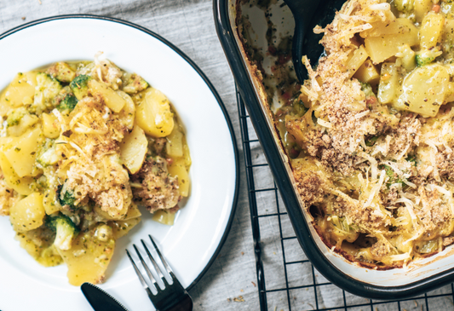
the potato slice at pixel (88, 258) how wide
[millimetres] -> 41
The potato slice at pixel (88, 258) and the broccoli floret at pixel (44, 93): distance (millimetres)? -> 134
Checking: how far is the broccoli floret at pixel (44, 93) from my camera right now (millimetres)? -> 351
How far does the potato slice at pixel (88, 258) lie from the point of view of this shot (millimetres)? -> 355
